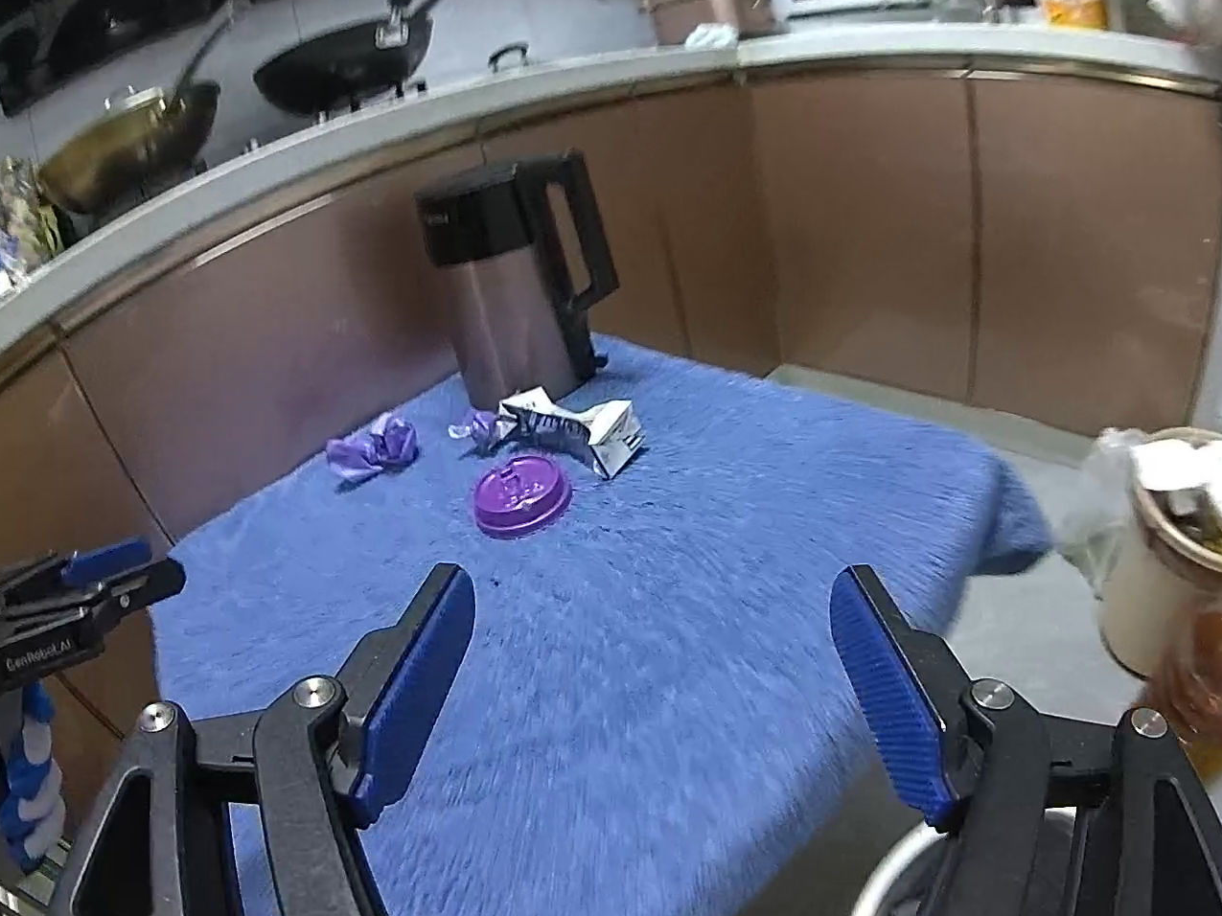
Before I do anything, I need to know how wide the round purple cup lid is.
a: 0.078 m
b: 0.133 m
a
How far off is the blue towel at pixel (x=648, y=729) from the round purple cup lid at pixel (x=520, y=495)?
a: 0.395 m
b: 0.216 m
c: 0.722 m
b
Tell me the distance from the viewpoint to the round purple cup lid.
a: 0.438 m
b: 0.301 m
a
